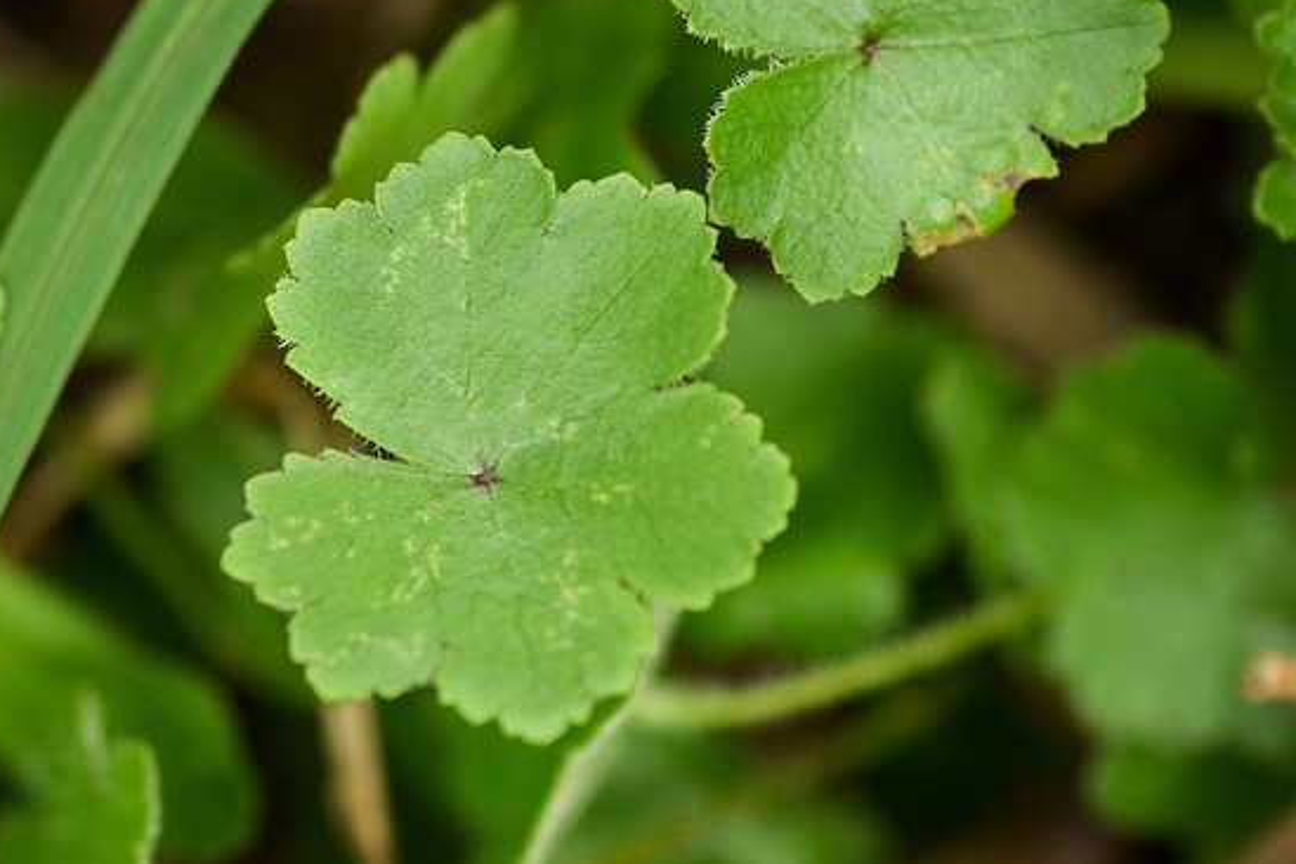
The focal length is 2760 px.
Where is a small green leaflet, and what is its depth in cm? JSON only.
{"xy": [504, 437], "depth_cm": 11.1}
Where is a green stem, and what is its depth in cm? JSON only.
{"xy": [843, 671], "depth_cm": 14.4}
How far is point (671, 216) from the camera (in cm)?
11.1
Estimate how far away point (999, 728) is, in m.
0.168
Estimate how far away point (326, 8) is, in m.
0.180
